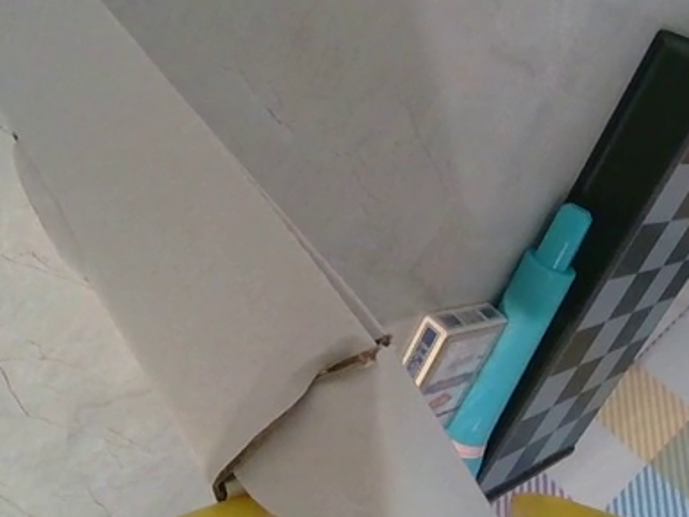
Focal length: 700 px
depth of point (x=273, y=95) relative to point (x=33, y=79), how much more
A. 0.019 meters
B. 0.088 meters
C. 0.041 meters
D. 0.009 meters
Answer:
B
Which one is more in the foreground, point (x=532, y=380) or point (x=222, y=196)?
A. point (x=532, y=380)
B. point (x=222, y=196)
Answer:
B
Compute the depth of point (x=127, y=159) in camera coordinates.
A. 0.056 meters
B. 0.119 meters
Answer:
B
If you stretched a string from point (x=93, y=505) straight to point (x=641, y=255), how long would it be?
A. 0.188 meters
B. 0.333 meters
C. 0.060 meters
D. 0.107 meters
Answer:
B
How far does point (x=93, y=505) lie from the point of view of this shot?
A. 0.573 meters
B. 0.294 meters
Answer:
B
I'm checking: point (x=641, y=255) further than 1 meter from the camera?
A. Yes
B. No
Answer:
B
I need the actual distance from point (x=273, y=95) to point (x=532, y=380), not the on-screen one.
A. 0.167 meters
B. 0.289 meters
Answer:
B
